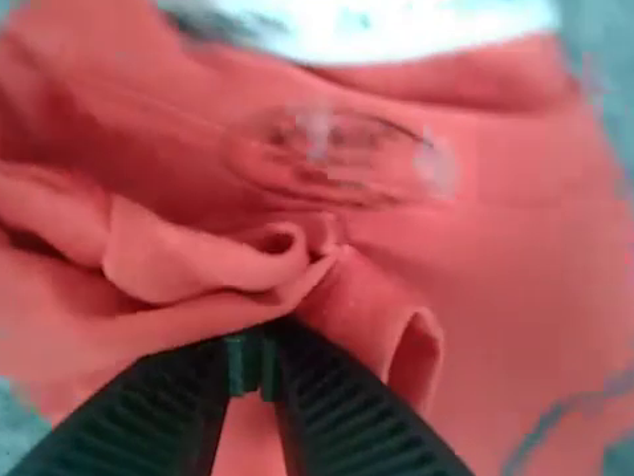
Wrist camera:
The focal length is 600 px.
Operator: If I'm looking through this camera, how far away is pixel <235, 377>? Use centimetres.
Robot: 12.0 cm
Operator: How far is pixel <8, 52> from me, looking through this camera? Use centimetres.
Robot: 9.5 cm
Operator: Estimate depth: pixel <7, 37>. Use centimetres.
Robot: 9.5 cm
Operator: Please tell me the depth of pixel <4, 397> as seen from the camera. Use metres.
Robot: 0.139 m
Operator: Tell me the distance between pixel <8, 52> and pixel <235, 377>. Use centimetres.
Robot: 7.1 cm
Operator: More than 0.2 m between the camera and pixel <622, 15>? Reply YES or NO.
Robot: NO
